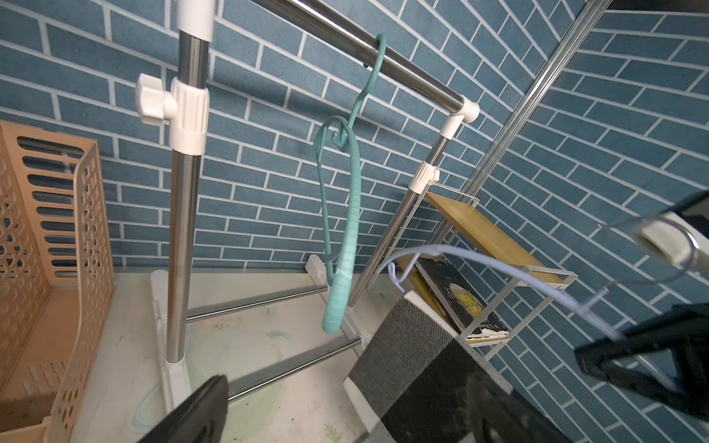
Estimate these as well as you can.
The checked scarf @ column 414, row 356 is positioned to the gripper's right.
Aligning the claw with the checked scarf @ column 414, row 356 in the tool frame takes 0.087 metres right and 0.185 metres down.
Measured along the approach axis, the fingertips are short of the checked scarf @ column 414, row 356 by 0.157 metres.
